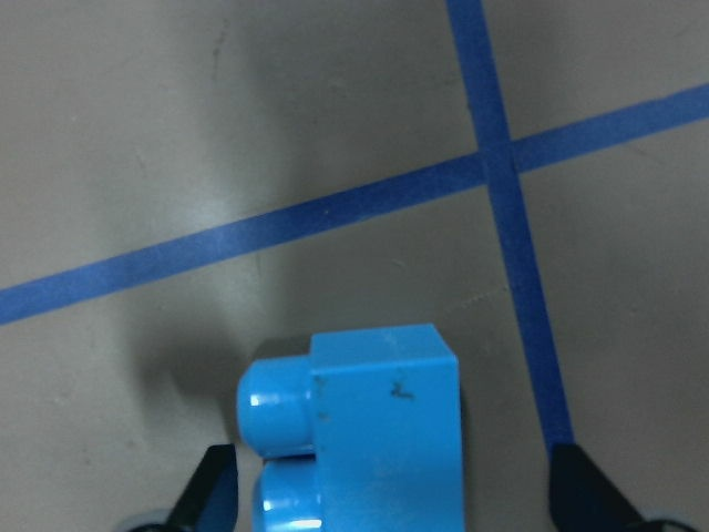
Side offset from my fingertips to the blue block near (366, 407), in metres?
0.01 metres to the left

How should the TCP move vertically in its camera image, up or down, to point straight at the blue block near (366, 407)?
up

Range to the blue block near (366, 407), in metres?
around 0.13 metres

